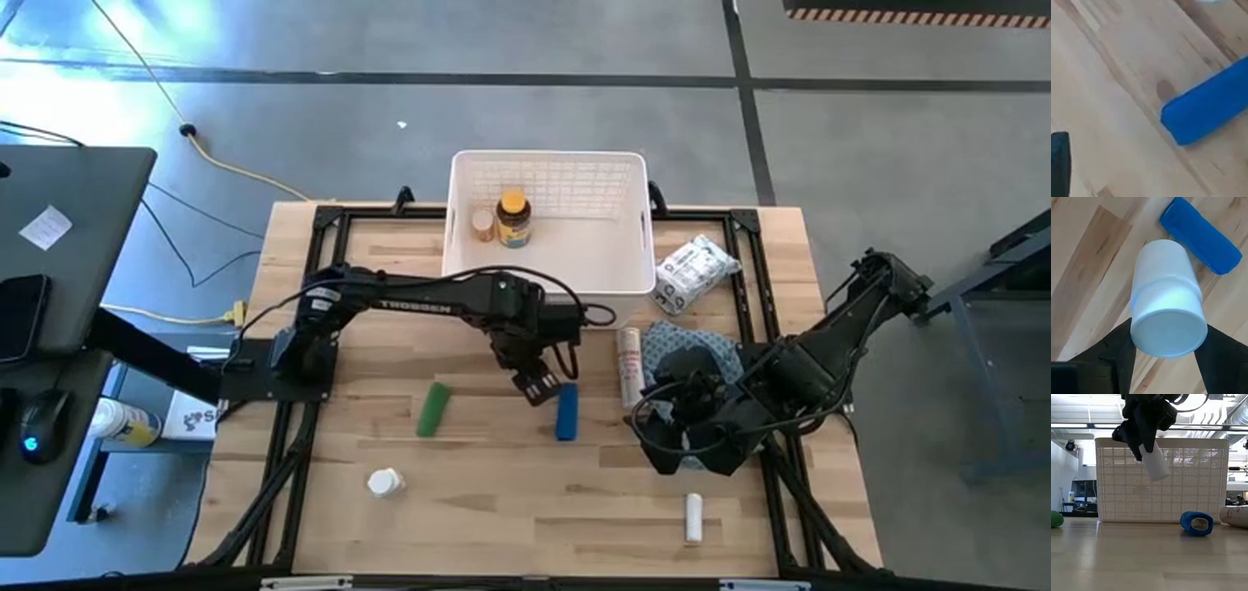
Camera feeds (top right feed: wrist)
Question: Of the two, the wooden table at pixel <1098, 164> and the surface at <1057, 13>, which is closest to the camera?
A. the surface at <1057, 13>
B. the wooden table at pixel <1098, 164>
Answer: B.

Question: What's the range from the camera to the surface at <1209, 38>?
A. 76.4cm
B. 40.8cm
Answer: B.

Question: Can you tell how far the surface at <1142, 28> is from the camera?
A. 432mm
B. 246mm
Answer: A.

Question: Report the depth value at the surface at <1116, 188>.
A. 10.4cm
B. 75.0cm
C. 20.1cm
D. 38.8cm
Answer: D.

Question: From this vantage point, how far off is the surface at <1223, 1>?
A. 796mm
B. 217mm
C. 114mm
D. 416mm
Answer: D.

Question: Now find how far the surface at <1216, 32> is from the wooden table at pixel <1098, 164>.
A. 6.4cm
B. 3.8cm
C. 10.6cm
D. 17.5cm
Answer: D.

